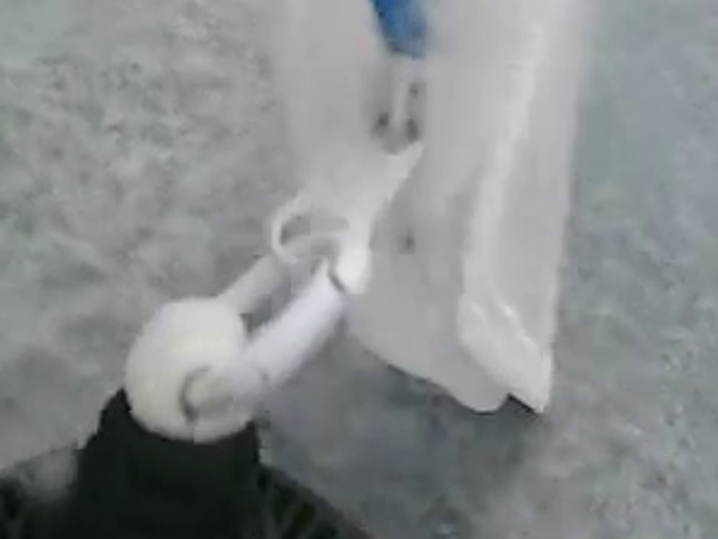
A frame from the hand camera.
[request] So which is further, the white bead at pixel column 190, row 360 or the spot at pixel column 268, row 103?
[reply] My answer is the spot at pixel column 268, row 103.
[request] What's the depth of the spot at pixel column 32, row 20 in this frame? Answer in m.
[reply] Close to 0.275m.
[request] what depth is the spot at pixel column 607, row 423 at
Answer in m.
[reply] The spot at pixel column 607, row 423 sits about 0.312m away.
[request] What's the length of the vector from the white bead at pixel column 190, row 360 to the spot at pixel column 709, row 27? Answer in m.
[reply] Around 0.369m.
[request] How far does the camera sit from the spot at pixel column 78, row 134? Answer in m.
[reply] Around 0.266m.
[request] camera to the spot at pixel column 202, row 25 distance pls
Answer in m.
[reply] The spot at pixel column 202, row 25 sits about 0.305m away.
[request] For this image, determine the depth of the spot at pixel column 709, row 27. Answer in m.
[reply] Approximately 0.439m.
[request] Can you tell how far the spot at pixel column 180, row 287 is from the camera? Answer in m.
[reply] 0.259m from the camera.
